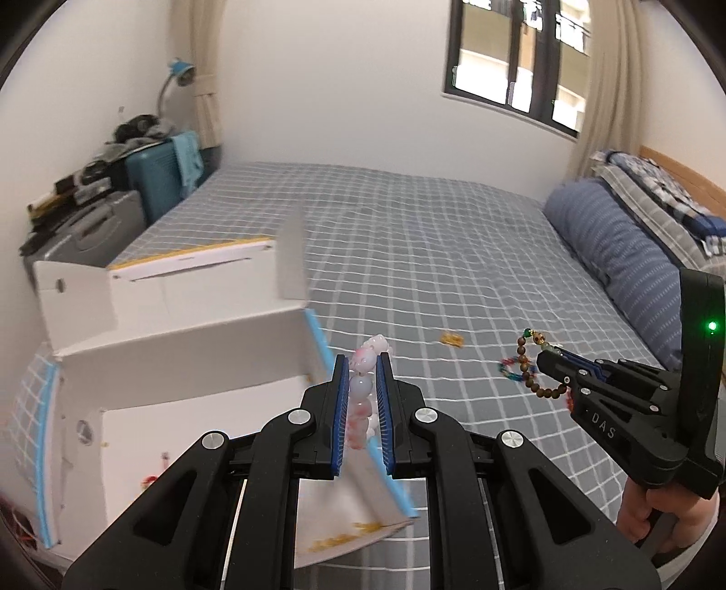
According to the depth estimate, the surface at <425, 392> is 35.6 centimetres from the camera.
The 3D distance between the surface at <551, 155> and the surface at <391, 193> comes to 83.5 centimetres.
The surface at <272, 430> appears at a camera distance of 6.8 centimetres.
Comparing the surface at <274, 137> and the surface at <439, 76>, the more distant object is the surface at <274, 137>.
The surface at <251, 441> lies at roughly 6.9 centimetres from the camera.
